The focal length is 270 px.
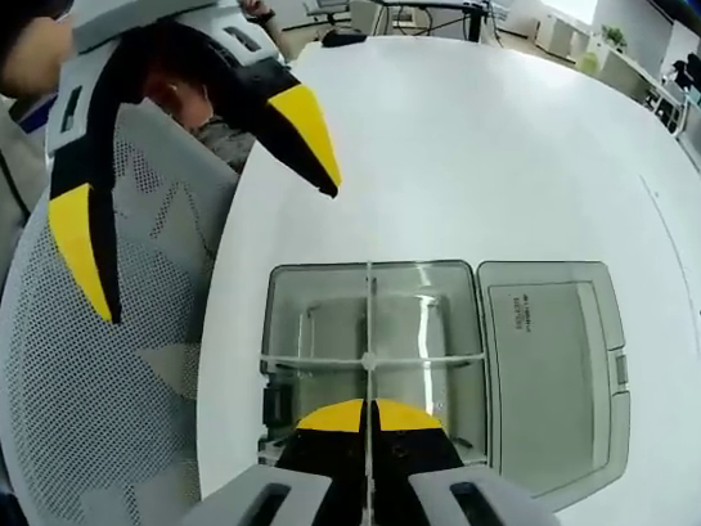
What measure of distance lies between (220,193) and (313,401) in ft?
0.73

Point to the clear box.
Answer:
(300, 308)

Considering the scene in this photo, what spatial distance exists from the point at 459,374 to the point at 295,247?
15.6cm

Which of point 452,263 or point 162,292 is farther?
point 162,292

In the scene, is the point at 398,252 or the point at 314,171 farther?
the point at 398,252

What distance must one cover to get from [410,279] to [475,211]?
10.6 cm

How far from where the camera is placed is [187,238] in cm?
22.7

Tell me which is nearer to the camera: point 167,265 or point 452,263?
point 452,263

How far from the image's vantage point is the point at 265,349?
133 mm

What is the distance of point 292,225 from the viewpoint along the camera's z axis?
23.0 centimetres

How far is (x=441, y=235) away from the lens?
20.8 centimetres

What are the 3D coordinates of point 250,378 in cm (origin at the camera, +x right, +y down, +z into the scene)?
(-7.3, 8.2, 17.3)

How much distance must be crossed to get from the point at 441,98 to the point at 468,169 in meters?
0.15

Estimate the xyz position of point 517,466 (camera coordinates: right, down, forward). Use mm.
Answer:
(108, 129, 113)

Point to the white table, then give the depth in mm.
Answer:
(467, 147), 256 mm

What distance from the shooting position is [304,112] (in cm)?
9.5

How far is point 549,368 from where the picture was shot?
0.455ft

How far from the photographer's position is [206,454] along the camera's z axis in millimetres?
146

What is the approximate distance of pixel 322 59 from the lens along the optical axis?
0.42m

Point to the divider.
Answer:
(368, 304)
